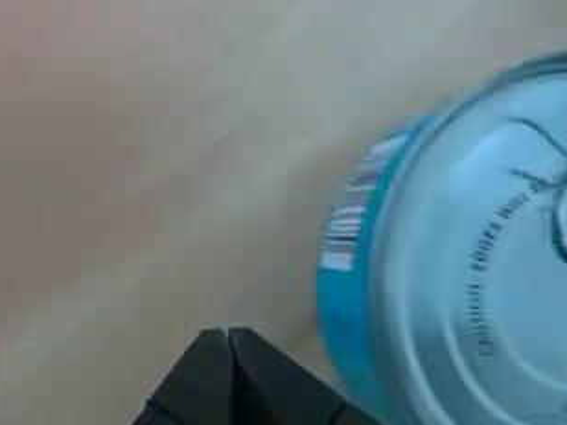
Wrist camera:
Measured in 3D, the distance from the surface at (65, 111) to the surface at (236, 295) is 0.054m.
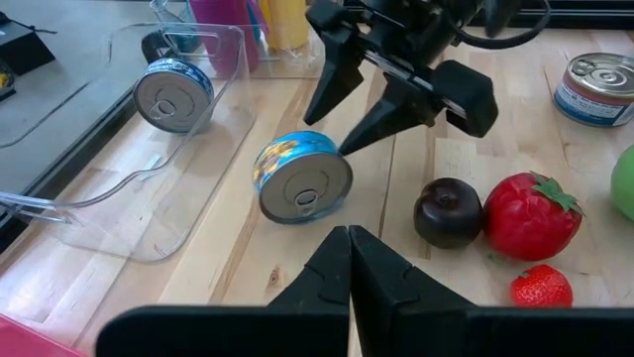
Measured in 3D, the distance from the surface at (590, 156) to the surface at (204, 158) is 0.421m.
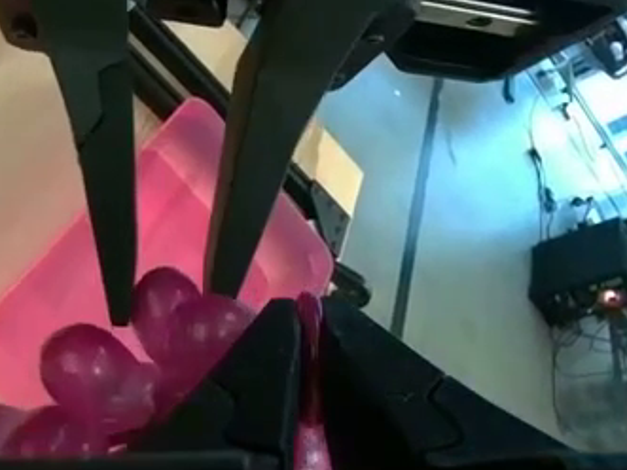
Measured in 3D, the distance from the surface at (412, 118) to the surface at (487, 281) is 0.887m.
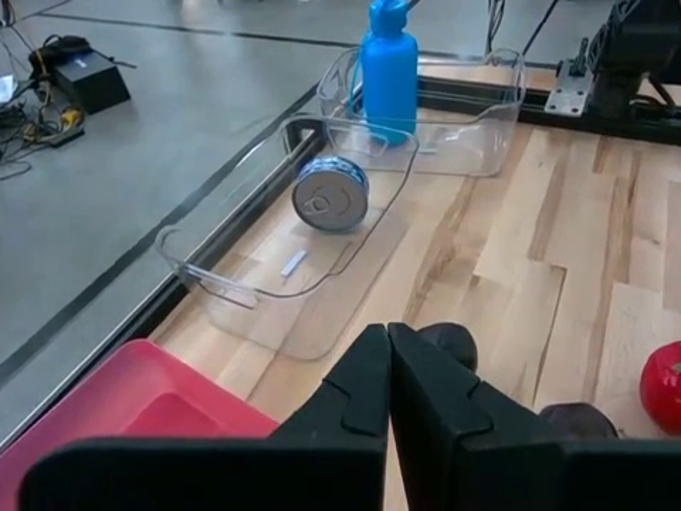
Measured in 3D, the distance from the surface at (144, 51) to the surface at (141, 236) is 2.196m.
